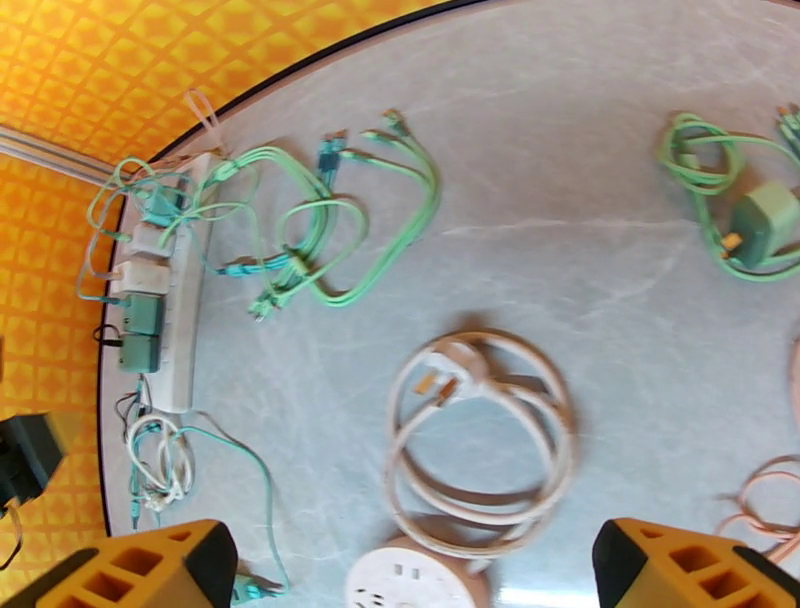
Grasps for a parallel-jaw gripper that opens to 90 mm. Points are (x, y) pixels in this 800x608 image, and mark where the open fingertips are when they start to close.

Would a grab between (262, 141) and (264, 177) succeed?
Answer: Yes

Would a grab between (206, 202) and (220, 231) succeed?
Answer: No

